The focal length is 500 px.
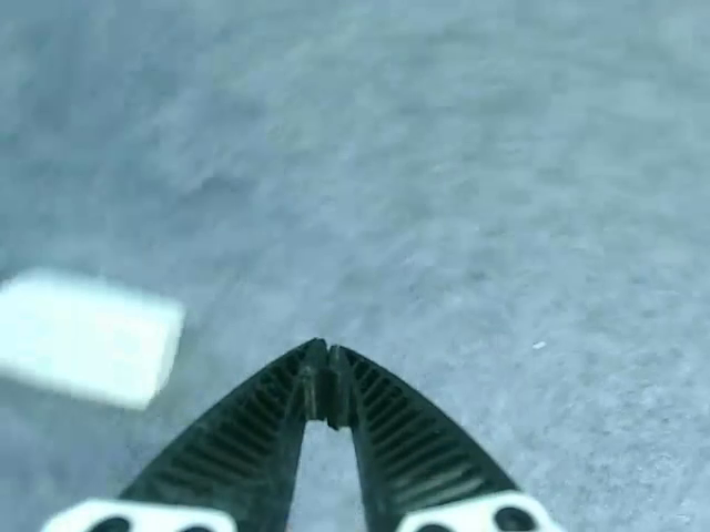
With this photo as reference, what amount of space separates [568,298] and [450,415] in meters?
0.056

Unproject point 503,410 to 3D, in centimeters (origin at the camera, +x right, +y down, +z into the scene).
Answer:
(4.8, 5.0, 17.5)

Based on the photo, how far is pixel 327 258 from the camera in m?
0.157

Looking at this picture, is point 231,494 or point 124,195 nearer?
point 231,494

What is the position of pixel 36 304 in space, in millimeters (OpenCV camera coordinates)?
(-103, 12, 156)

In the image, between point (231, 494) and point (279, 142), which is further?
point (279, 142)

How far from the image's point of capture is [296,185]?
0.151 meters

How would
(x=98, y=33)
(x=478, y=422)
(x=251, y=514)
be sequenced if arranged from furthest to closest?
(x=478, y=422), (x=98, y=33), (x=251, y=514)

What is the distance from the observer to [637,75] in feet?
0.487

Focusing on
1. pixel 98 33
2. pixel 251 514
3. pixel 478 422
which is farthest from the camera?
pixel 478 422

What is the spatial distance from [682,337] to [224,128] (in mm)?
164

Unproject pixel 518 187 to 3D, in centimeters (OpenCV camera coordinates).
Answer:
(4.7, -2.4, 15.5)

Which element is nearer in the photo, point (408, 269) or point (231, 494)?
point (231, 494)

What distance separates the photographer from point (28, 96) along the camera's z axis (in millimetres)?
140

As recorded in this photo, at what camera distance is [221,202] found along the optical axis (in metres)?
0.151

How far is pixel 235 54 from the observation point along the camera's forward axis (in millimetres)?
141

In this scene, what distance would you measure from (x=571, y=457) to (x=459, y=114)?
127mm

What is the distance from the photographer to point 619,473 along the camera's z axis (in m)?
0.184

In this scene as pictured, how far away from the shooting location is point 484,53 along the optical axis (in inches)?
5.68

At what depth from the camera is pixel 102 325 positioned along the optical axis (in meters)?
0.159

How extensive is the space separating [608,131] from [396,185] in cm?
6.6

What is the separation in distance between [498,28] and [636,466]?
159 mm

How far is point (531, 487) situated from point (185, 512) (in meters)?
0.146
